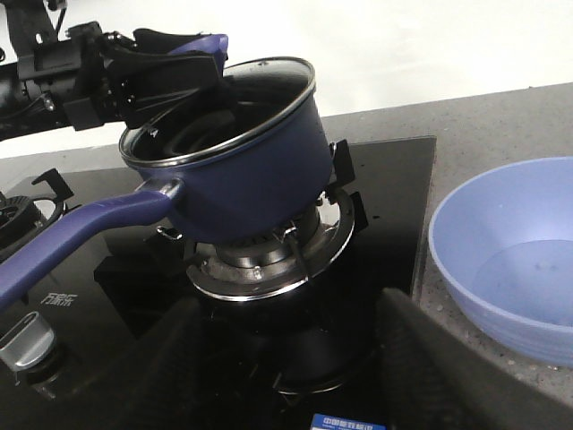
I want to know how far the spot at (175, 401) is from the camera. In cm, please. Answer in JSON.

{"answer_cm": 9.0}

Based on this photo, what's the distance between the spot at (123, 350) and the spot at (328, 250)? In cm, please. Answer in JSON.

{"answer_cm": 19.9}

Could you estimate how far the spot at (446, 305) is from the camera? In cm, please. Answer in JSON.

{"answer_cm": 32.3}

What's the camera depth reading for the spot at (286, 28)? In cm, please. Answer in JSON.

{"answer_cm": 58.5}

Given the spot at (123, 350) and the spot at (513, 335), return the one farther from the camera. Answer in JSON.

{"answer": "spot at (123, 350)"}

Where along the depth axis is the spot at (328, 250), counting from the camera? In cm, please. Answer in JSON.

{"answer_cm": 39.6}

